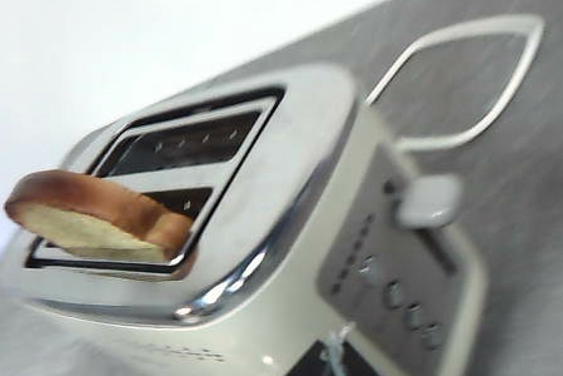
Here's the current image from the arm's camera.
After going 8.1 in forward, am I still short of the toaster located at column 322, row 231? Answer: Nope.
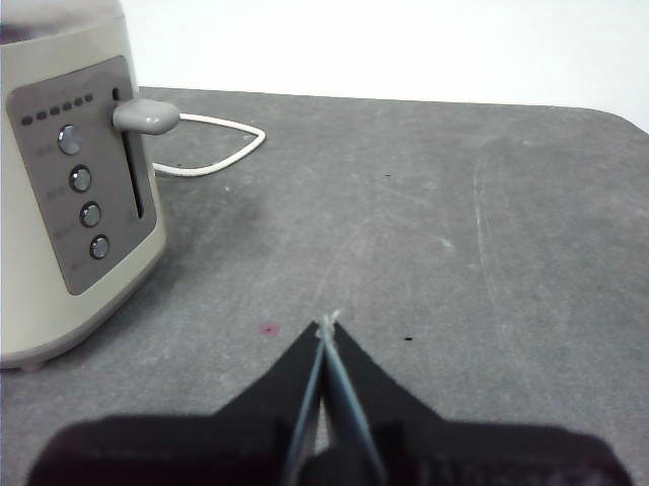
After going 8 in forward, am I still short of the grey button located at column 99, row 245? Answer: Nope.
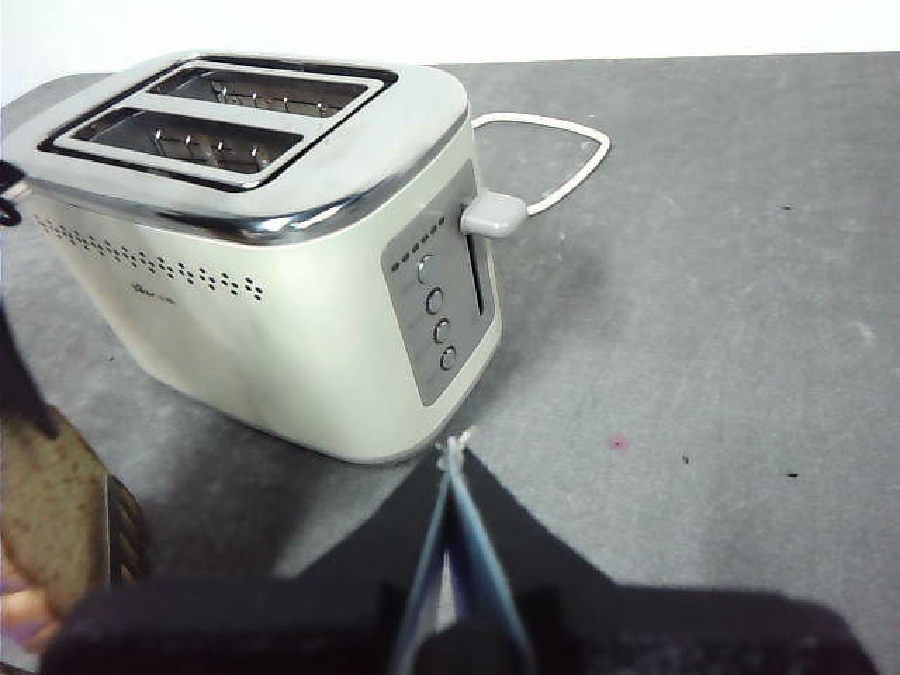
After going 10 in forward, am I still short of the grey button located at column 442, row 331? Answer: Nope.
